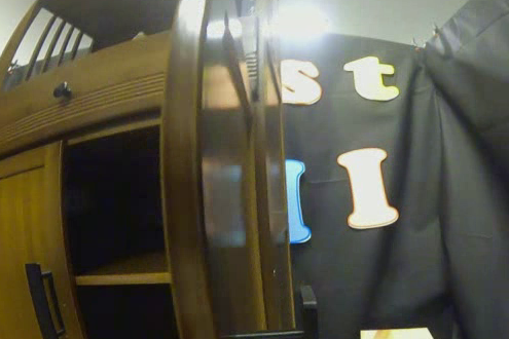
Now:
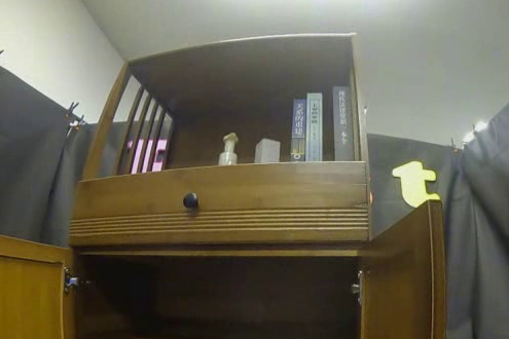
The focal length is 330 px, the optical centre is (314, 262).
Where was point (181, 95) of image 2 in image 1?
[98, 17]
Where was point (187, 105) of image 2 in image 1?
[106, 25]
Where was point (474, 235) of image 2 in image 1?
[439, 128]
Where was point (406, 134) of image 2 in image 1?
[363, 33]
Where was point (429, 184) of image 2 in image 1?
[386, 77]
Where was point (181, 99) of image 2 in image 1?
[99, 21]
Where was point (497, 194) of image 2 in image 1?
[461, 85]
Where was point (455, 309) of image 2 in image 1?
[419, 213]
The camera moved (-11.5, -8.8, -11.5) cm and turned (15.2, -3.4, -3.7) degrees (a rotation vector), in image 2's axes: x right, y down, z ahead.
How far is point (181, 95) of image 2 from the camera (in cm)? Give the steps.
In image 1: (98, 17)
Lens distortion: too large to triangulate
Estimated depth ≈ 78.4 cm
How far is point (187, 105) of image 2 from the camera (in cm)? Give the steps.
In image 1: (106, 25)
Lens distortion: too large to triangulate
Estimated depth ≈ 84.4 cm
